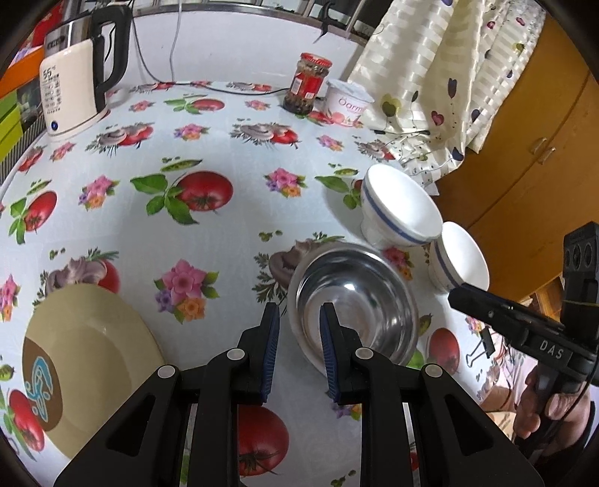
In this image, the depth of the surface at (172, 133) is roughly 11.0 inches.
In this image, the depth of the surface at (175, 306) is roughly 6.6 inches.
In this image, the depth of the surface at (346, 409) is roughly 6.5 inches.
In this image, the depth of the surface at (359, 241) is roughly 10.8 inches.
